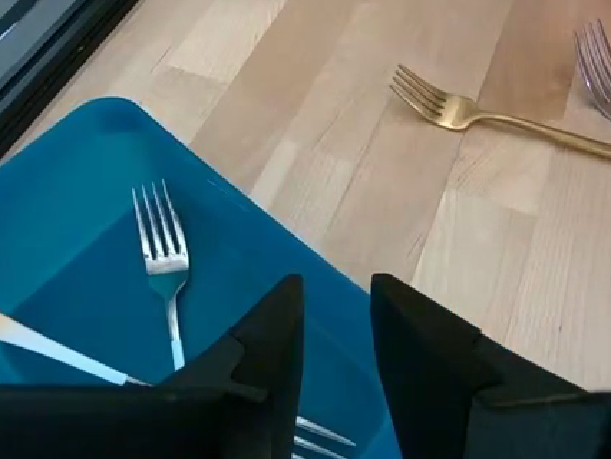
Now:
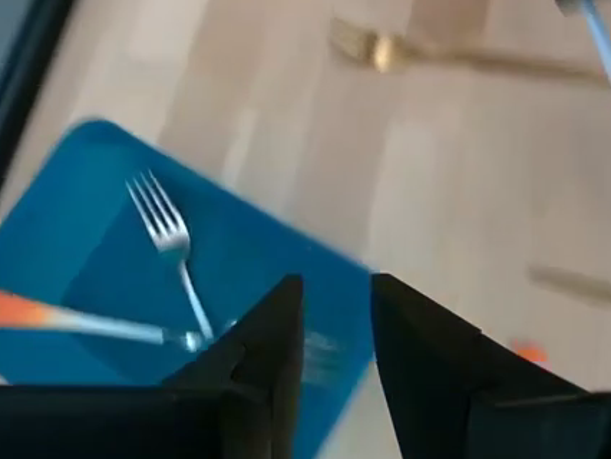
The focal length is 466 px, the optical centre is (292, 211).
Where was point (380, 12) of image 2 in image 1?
[451, 72]
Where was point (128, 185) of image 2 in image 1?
[133, 193]
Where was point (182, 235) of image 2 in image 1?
[181, 262]
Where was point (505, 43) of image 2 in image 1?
[587, 127]
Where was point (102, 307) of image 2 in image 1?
[60, 332]
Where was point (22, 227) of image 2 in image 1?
out of view
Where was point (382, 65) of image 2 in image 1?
[447, 123]
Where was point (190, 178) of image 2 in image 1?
[212, 186]
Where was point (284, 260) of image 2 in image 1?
hidden
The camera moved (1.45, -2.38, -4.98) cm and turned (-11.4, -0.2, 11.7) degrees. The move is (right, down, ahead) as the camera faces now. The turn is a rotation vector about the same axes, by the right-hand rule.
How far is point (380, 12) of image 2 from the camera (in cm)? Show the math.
Match in image 1: (451, 72)
Lens distortion: small
Without the rotation = (451, 72) rotated by (11.4, 0.2, -11.7) degrees = (423, -70)
Shift in y = -70 − 12 = -82 px
Pixels from centre = -70 − 211 = -281 px
Depth = (focal length × move down − pixels from centre × move ahead) ÷ shift = (466 × (-2.38) − (-281) × (-4.98)) ÷ (-82) = (-1109.08 − 1399.38) ÷ (-82) = -2508.46 ÷ (-82) = 30.6 cm
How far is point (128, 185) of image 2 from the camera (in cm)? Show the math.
Match in image 1: (133, 193)
Lens distortion: small
Without the rotation = (133, 193) rotated by (11.4, 0.2, -11.7) degrees = (122, 133)
Shift in y = 133 − 185 = -52 px
Pixels from centre = 133 − 211 = -78 px
Depth = (focal length × move down − pixels from centre × move ahead) ÷ shift = (466 × (-2.38) − (-78) × (-4.98)) ÷ (-52) = (-1109.08 − 388.44) ÷ (-52) = -1497.52 ÷ (-52) = 28.8 cm
